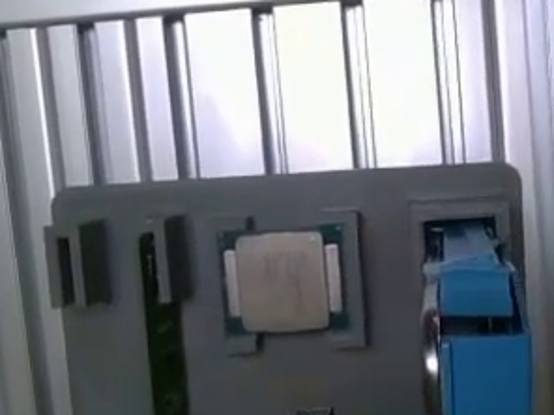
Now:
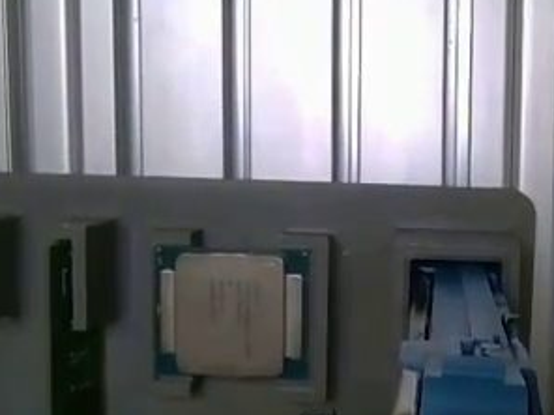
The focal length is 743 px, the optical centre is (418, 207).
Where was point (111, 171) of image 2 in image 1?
[174, 175]
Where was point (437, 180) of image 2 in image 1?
[438, 160]
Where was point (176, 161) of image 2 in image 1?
[226, 162]
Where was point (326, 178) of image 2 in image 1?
[348, 166]
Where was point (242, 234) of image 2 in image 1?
[285, 217]
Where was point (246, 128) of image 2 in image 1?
[279, 131]
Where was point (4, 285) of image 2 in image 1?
[99, 274]
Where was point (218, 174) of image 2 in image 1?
[260, 171]
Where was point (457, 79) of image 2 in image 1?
[447, 77]
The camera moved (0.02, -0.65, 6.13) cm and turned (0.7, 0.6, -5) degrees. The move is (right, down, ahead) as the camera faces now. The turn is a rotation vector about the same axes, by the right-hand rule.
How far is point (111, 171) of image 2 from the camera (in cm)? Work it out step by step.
Match in image 1: (174, 175)
Lens distortion: small
Without the rotation = (174, 175) rotated by (-0.7, -0.6, 5) degrees = (169, 162)
Parallax in x = 169 − 111 = 58 px
Pixels from centre = 169 − 418 = -249 px
Depth = (focal length × move right − pixels from centre × move ahead) ÷ parallax = (743 × 0.02 − (-249) × 6.13) ÷ 58 = (14.86 − (-1526.37)) ÷ 58 = 1541.23 ÷ 58 = 26.6 cm
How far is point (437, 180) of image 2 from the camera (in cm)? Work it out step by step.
Match in image 1: (438, 160)
Lens distortion: small
Without the rotation = (438, 160) rotated by (-0.7, -0.6, 5) degrees = (434, 171)
Parallax in y = 171 − 180 = -9 px, too small to triangulate
Estimated depth ≈ 26.2 cm
